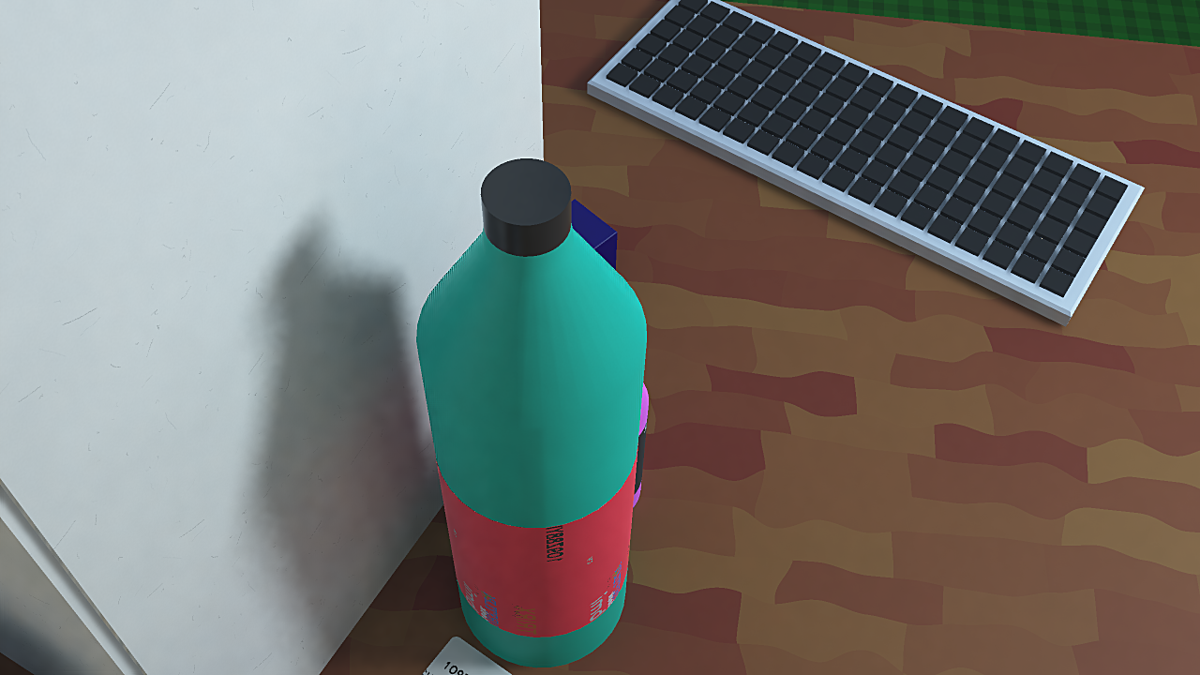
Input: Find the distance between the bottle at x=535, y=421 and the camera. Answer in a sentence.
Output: The bottle at x=535, y=421 lies at roughly 452 mm from the camera.
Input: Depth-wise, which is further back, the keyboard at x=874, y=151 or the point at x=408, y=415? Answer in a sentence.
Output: Between the keyboard at x=874, y=151 and the point at x=408, y=415, the one lying at greater depth is the keyboard at x=874, y=151.
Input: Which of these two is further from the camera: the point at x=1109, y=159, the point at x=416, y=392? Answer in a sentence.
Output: Given the point at x=1109, y=159 and the point at x=416, y=392, the farther one from the lens is the point at x=1109, y=159.
